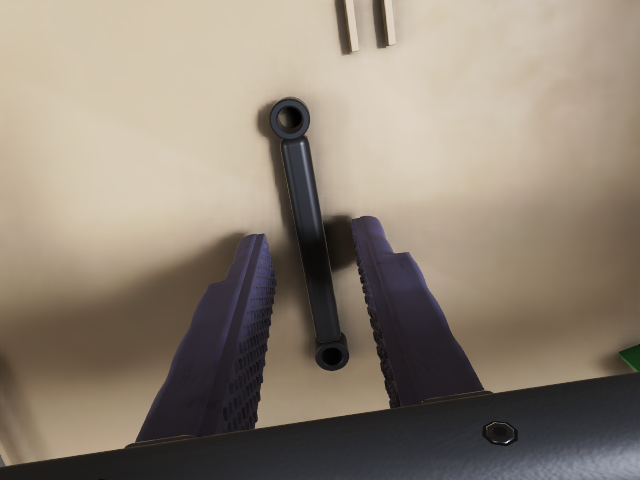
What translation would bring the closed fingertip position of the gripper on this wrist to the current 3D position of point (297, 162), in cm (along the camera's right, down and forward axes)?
(-0.6, -3.6, -1.1)

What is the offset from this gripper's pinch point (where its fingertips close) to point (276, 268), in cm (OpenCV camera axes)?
(-1.7, 0.8, 1.8)

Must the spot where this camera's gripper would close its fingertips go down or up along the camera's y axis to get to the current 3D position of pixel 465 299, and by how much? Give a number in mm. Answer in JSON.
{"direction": "down", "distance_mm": 24}

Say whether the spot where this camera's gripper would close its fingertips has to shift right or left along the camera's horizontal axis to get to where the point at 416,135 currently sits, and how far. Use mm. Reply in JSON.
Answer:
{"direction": "right", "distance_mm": 44}

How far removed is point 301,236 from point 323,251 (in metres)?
0.01

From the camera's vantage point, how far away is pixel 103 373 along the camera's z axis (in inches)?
9.59

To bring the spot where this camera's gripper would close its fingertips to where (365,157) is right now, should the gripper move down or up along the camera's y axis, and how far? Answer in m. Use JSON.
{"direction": "up", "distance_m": 0.040}

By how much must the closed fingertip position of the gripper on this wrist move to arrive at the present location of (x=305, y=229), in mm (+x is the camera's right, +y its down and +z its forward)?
(-3, -9, -2)

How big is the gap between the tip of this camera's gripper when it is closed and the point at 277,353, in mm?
64

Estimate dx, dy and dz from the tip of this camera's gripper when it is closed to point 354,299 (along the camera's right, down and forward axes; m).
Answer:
(0.019, 0.023, 0.025)

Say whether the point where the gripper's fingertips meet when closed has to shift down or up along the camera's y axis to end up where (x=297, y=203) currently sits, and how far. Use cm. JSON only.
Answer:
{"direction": "up", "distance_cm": 2.0}

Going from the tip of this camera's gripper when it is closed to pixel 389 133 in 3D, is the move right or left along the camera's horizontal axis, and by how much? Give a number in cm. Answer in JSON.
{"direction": "right", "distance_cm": 3.2}

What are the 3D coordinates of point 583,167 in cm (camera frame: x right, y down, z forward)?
(11.5, -3.2, 21.4)

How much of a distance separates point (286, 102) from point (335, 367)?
0.401 feet

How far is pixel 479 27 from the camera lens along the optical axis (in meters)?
0.19

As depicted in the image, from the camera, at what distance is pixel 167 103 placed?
0.20 metres

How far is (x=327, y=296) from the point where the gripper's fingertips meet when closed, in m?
0.02

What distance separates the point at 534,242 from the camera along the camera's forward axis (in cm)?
22.5

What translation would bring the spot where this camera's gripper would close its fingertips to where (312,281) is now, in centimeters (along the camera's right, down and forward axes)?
(0.0, 1.3, 0.7)
